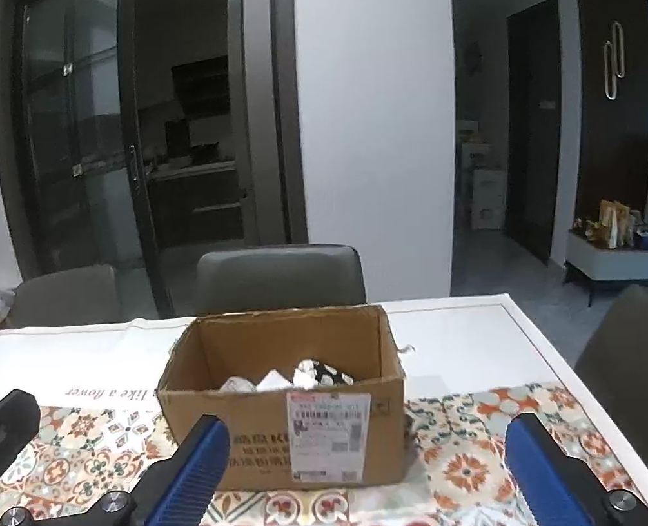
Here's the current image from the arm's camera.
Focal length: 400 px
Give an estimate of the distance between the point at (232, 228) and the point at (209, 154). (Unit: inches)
31

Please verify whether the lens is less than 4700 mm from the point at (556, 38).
Yes.

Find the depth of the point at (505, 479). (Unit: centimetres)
35

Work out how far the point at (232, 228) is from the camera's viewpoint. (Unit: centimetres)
354

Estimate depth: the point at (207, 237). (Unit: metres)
3.57

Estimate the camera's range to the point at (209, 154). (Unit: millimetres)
3609

